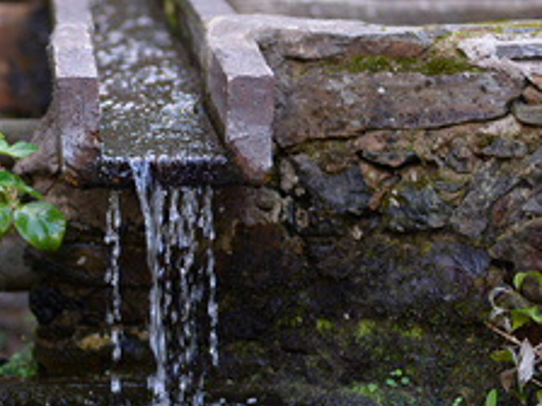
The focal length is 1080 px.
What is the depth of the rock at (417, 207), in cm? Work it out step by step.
Opposite edges: (383, 211), (450, 211)
Physical span: about 19.3 cm
Span in pixels = 450 - 383 = 67 px
Distance = focal length * physical span / span in pixels = 1080 * 19.3 / 67 = 311.1 cm
